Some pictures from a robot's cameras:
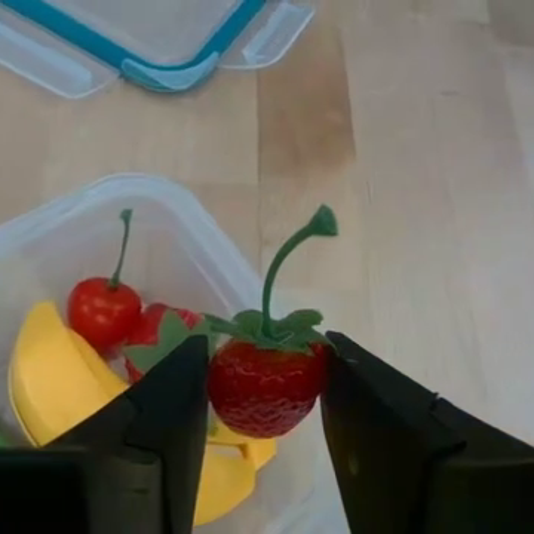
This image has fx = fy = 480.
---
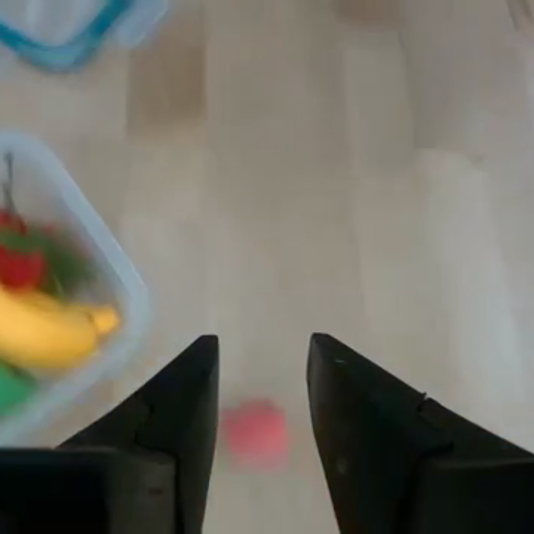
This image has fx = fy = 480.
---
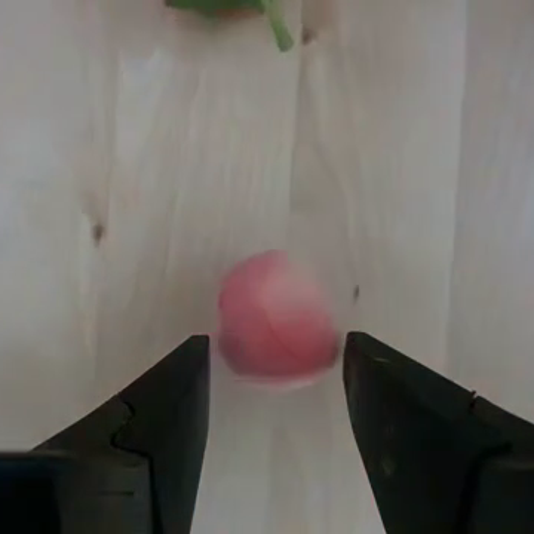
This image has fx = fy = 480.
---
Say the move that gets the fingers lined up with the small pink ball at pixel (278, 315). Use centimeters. 0.3 cm right, then 0.8 cm up
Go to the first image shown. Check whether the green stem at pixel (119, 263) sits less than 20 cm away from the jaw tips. yes
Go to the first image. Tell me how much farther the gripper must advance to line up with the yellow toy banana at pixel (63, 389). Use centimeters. 2.6 cm
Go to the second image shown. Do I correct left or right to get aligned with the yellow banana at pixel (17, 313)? left
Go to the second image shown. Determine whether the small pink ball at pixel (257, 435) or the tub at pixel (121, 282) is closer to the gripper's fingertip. the small pink ball
